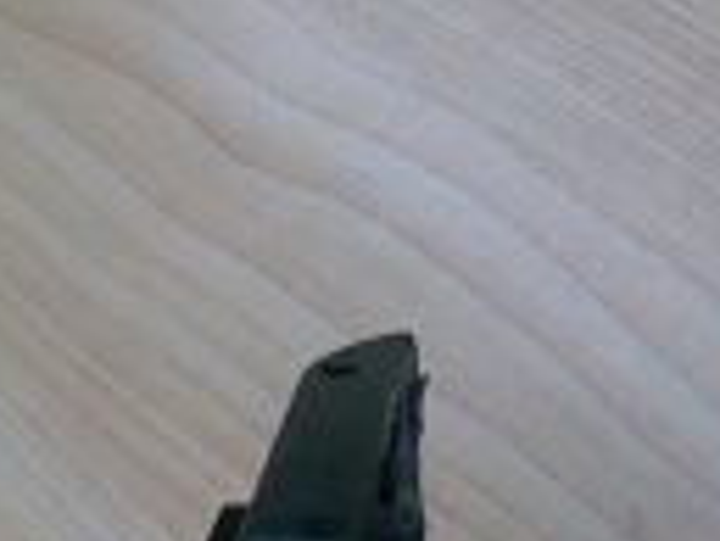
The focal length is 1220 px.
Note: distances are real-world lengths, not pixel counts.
distance from the point at (510, 119) to the point at (36, 510): 10 cm
sensor-to-point at (694, 125) distance: 21 cm
real distance the point at (694, 125) to the point at (19, 186): 12 cm
the point at (449, 242) range from camera: 21 cm
measured depth of the point at (75, 370): 21 cm
distance from camera to the point at (19, 186): 23 cm
